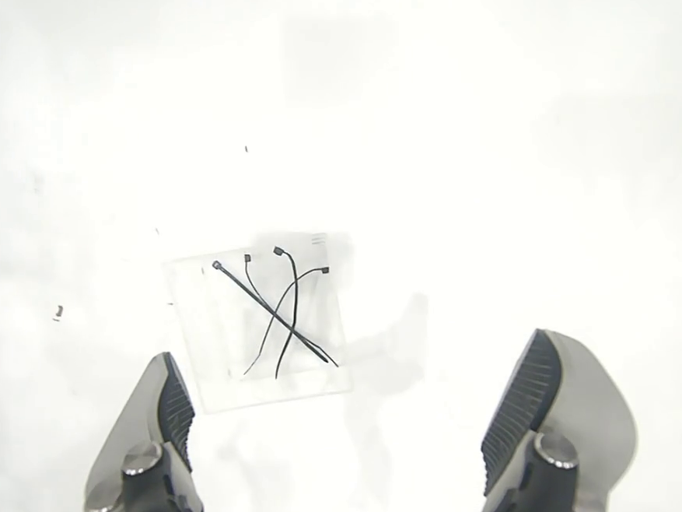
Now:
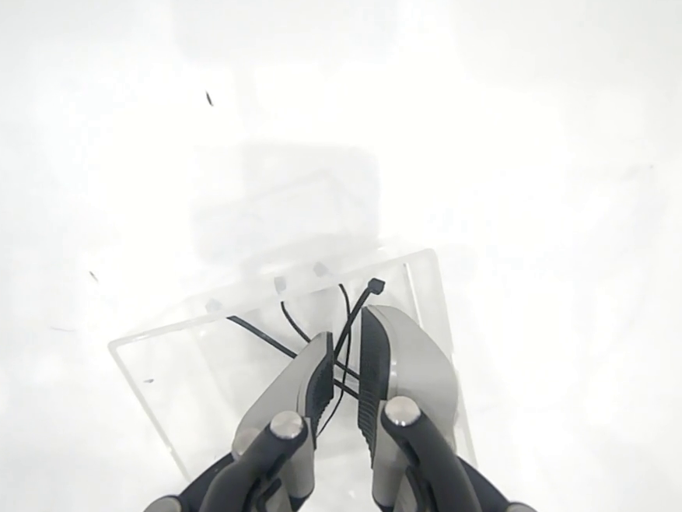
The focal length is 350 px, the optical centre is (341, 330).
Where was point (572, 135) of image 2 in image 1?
[427, 194]
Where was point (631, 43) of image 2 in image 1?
[454, 155]
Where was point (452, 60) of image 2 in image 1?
[367, 149]
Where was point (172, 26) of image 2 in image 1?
[230, 110]
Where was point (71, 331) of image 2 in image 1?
[131, 261]
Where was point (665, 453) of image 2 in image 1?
[489, 398]
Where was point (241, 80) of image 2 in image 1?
[260, 140]
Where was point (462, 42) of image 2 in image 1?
[372, 141]
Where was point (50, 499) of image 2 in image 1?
[81, 379]
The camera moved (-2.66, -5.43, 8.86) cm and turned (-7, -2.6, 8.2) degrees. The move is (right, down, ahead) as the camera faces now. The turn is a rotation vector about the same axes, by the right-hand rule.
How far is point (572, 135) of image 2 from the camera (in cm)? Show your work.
Match in image 1: (427, 194)
Lens distortion: small
Without the rotation = (427, 194) rotated by (7, 2.6, -8.2) degrees = (425, 127)
Parallax in x = 425 - 572 = -147 px
Pixels from centre = 425 - 341 = 84 px
Depth = (focal length × move right - pixels from centre × move ahead) / parallax = (350 × (-2.66) - 84 × 8.86) / (-147) = (-931 - 744.24) / (-147) = -1675.24 / (-147) = 11.4 cm
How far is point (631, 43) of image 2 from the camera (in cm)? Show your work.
Match in image 1: (454, 155)
Lens distortion: small
Without the rotation = (454, 155) rotated by (7, 2.6, -8.2) degrees = (449, 77)
Parallax in x = 449 - 631 = -182 px
Pixels from centre = 449 - 341 = 108 px
Depth = (focal length × move right - pixels from centre × move ahead) / parallax = (350 × (-2.66) - 108 × 8.86) / (-182) = (-931 - 956.88) / (-182) = -1887.88 / (-182) = 10.4 cm
